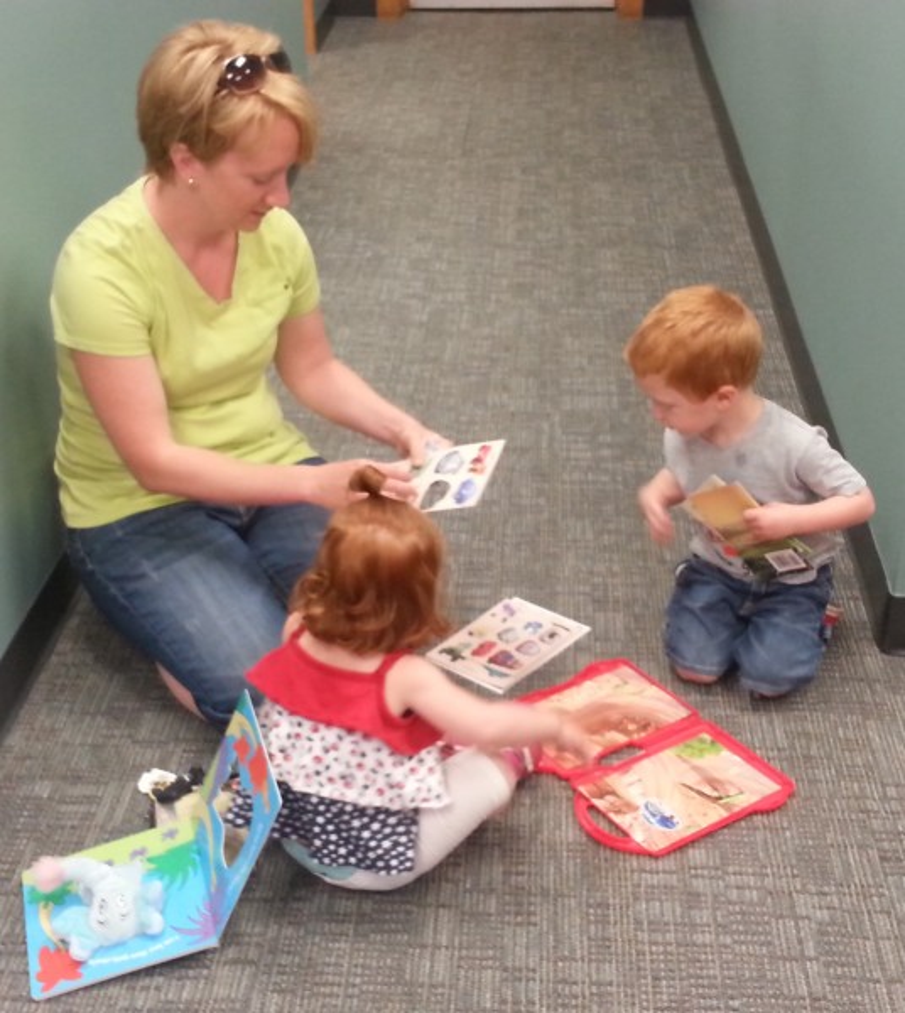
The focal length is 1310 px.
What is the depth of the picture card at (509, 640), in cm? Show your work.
Edges: (428, 656), (589, 627)
True size ≈ 26.3 cm
Apparent size = √((589 − 428)² + (656 − 627)²) = 164 px
Distance from the camera = focal length × true size / apparent size = 1310 × 26.3 / 164 = 210.1 cm
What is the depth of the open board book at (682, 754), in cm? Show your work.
Edges: (522, 698), (794, 792)
True size ≈ 40.9 cm
Apparent size = √((794 − 522)² + (792 − 698)²) = 288 px
Distance from the camera = focal length × true size / apparent size = 1310 × 40.9 / 288 = 186.0 cm
